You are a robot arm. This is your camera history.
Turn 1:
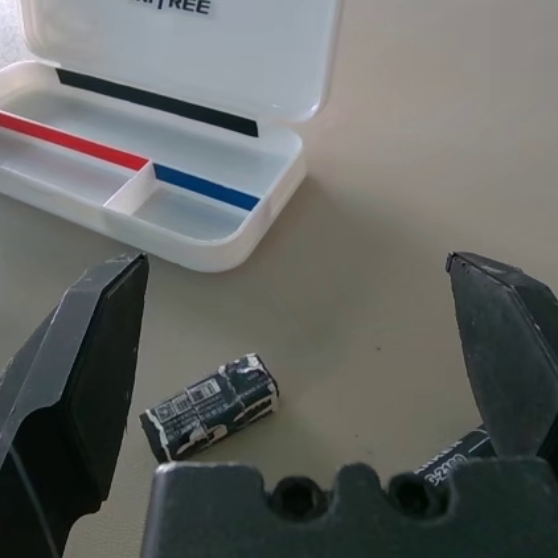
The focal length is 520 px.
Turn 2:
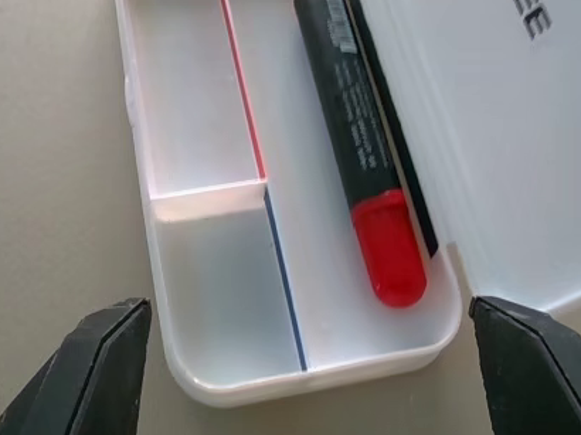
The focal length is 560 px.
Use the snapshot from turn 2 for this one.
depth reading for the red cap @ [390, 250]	0.169 m.
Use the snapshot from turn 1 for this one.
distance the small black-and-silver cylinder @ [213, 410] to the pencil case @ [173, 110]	0.180 m.
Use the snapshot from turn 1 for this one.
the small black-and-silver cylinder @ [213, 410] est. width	0.019 m.
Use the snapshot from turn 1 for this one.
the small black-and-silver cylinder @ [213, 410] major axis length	0.043 m.
